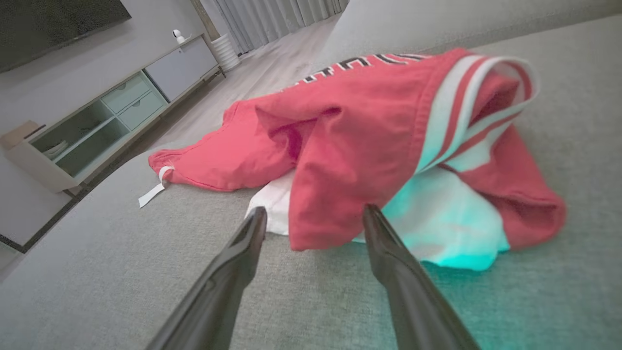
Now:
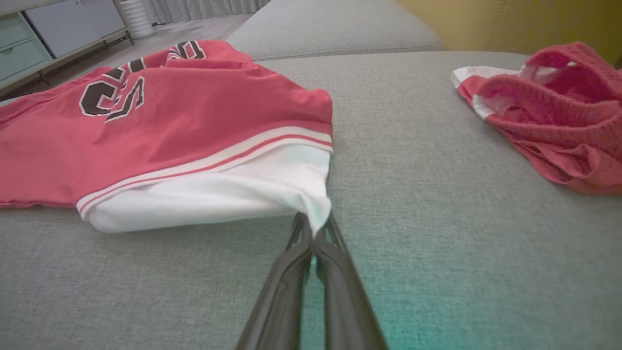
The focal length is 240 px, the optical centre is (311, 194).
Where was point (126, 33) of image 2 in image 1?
[219, 68]
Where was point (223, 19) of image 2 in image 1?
[297, 33]
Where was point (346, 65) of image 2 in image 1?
[550, 54]
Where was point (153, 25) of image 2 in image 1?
[239, 55]
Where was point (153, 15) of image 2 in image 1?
[238, 46]
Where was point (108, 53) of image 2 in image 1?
[207, 89]
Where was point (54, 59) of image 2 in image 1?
[169, 103]
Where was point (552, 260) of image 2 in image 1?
out of view
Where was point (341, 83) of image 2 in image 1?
[579, 89]
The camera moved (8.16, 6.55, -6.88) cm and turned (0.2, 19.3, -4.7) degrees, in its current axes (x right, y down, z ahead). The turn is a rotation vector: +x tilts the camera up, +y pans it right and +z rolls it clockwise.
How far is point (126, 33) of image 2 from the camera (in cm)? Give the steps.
Match in image 1: (219, 68)
Lens distortion: too large to triangulate
Depth ≈ 236.4 cm
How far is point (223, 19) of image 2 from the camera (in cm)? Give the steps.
Match in image 1: (297, 33)
Lens distortion: small
With the camera's turn undone = (297, 33) rotated by (-0.2, -19.3, 4.7) degrees = (226, 19)
Parallax in x = 226 − 223 = 3 px, too small to triangulate
Depth ≈ 291.6 cm
